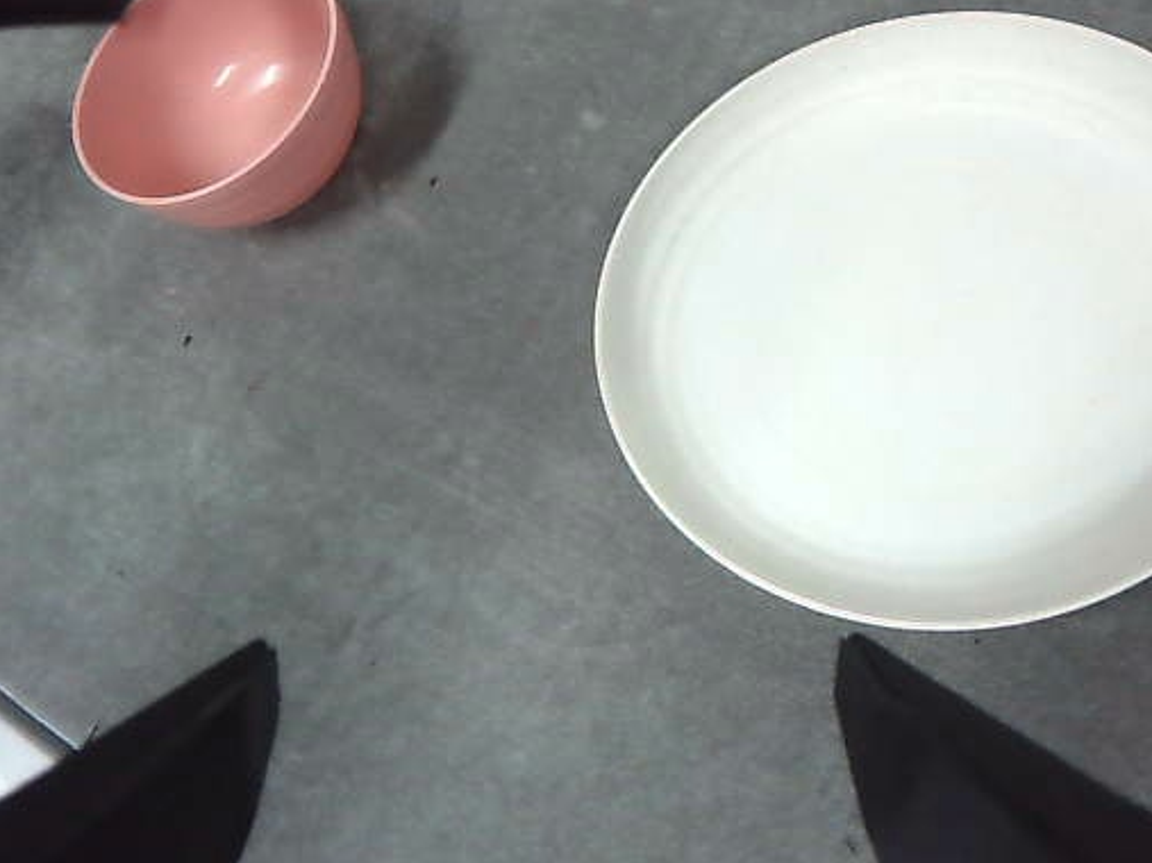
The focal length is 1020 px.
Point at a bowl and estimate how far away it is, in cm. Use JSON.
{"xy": [216, 101], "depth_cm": 44.9}
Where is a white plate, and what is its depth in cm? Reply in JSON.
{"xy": [930, 316], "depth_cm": 32.6}
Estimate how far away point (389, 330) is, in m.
0.396
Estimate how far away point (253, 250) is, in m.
0.434
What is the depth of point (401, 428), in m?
0.378
